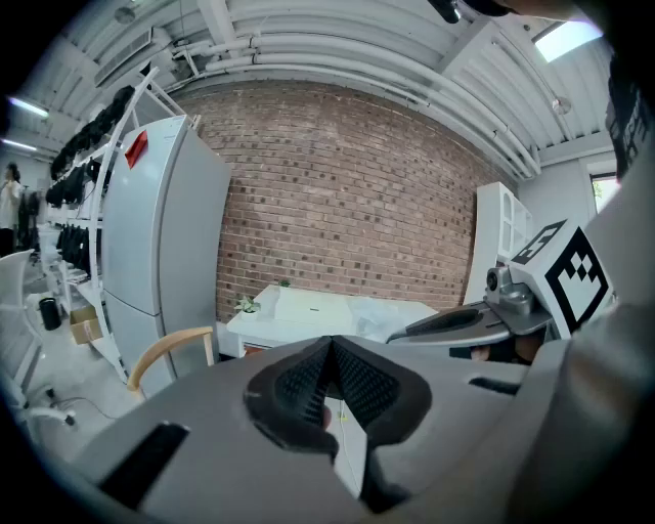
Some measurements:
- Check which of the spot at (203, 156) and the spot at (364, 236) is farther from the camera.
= spot at (364, 236)
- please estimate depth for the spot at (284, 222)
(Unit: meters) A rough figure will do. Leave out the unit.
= 1.04
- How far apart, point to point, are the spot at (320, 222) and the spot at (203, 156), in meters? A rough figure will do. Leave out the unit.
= 0.82
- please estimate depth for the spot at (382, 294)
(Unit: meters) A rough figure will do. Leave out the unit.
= 1.18
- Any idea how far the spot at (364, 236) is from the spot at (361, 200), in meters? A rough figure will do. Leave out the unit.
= 0.28
